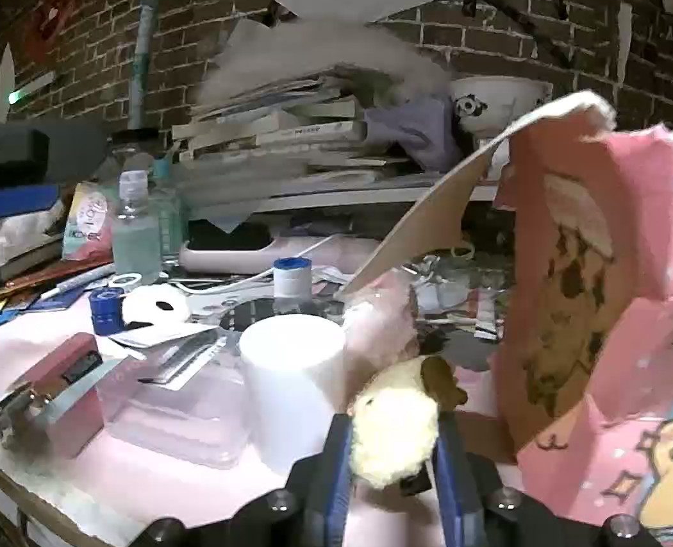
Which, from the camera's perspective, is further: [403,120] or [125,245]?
[403,120]

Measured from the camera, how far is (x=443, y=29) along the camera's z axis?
591 mm

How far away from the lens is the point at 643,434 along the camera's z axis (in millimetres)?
66

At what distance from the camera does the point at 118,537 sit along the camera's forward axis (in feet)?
0.331

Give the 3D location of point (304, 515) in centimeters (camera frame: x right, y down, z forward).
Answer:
(-0.8, 5.0, 7.2)

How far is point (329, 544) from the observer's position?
6.5 centimetres

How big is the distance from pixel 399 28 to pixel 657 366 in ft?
2.377

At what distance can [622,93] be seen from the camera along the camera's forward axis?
52.2 cm

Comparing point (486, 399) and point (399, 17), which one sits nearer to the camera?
point (486, 399)

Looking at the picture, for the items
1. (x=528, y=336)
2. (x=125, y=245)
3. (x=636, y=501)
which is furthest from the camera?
(x=125, y=245)

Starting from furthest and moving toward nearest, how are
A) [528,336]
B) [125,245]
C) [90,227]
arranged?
1. [90,227]
2. [125,245]
3. [528,336]

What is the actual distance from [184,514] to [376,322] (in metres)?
0.118

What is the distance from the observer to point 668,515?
0.209ft

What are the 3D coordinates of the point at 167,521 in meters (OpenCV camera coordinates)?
(-0.039, 0.051, 0.066)

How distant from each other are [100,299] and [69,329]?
0.169ft

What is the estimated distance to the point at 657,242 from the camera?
56 millimetres

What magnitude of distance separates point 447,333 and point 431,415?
0.496 ft

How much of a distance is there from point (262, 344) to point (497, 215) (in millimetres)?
352

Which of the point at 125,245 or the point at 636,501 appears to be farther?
the point at 125,245

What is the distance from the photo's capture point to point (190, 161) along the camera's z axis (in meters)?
0.482

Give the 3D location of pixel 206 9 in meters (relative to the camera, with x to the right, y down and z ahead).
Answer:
(-0.307, -0.584, 0.691)

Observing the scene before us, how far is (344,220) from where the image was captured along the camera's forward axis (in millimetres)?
392

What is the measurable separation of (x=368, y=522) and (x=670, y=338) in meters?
0.110
